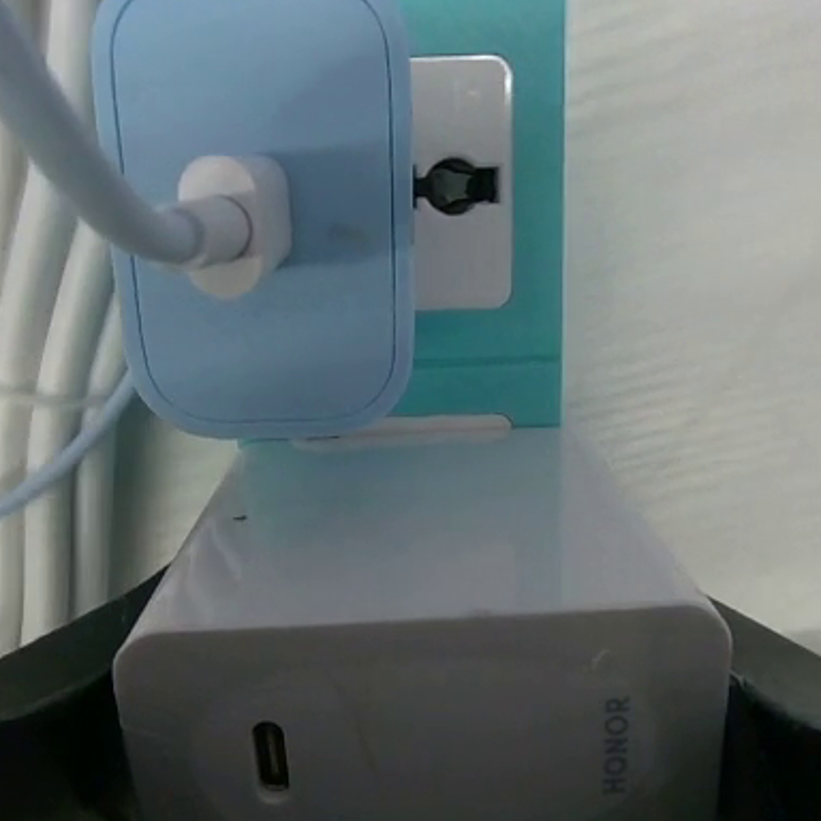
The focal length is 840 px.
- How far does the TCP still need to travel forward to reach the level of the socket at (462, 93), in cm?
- 2.1 centimetres
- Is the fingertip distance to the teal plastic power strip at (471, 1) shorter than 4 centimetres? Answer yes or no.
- no
